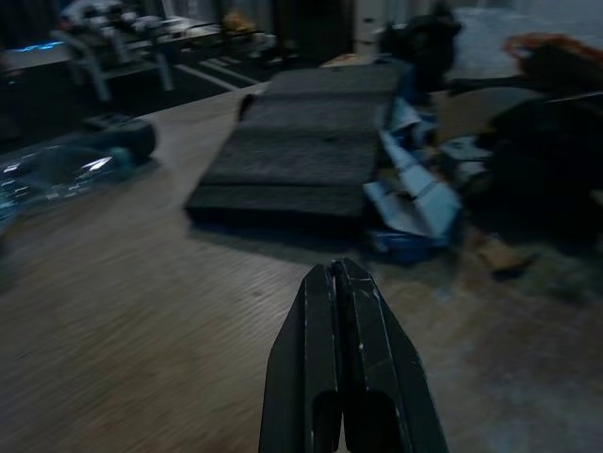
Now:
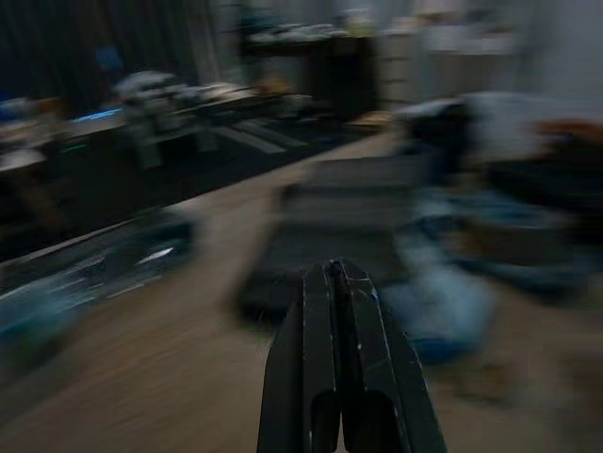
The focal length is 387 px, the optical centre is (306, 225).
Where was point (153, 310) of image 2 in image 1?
[101, 219]
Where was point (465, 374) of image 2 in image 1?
[440, 269]
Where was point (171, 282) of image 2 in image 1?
[123, 193]
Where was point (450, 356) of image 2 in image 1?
[426, 252]
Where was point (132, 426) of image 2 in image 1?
[79, 328]
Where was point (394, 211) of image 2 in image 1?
[367, 116]
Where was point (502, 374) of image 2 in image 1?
[477, 268]
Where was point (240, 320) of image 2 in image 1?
[201, 227]
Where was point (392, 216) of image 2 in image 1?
[365, 120]
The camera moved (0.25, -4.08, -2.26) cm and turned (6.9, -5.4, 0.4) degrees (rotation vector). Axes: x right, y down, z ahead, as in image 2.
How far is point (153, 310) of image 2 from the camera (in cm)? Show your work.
Match in image 1: (101, 219)
Lens distortion: small
Corrected for the turn = (101, 219) rotated by (-6.9, 5.4, -0.4) degrees = (145, 266)
Parallax in y = 266 - 310 = -44 px
Pixels from centre = 266 - 225 = 41 px
Depth = (focal length · move down - pixels from centre · move ahead) / parallax = (387 · (-4.08) - 41 · (-2.26)) / (-44) = (-1578.96 - (-92.66)) / (-44) = -1486.3 / (-44) = 33.8 cm
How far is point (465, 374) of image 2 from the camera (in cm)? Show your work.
Match in image 1: (440, 269)
Lens distortion: small
Corrected for the turn = (440, 269) rotated by (-6.9, 5.4, -0.4) degrees = (486, 319)
Parallax in y = 319 - 374 = -55 px
Pixels from centre = 319 - 225 = 94 px
Depth = (focal length · move down - pixels from centre · move ahead) / parallax = (387 · (-4.08) - 94 · (-2.26)) / (-55) = (-1578.96 - (-212.44)) / (-55) = -1366.52 / (-55) = 24.8 cm
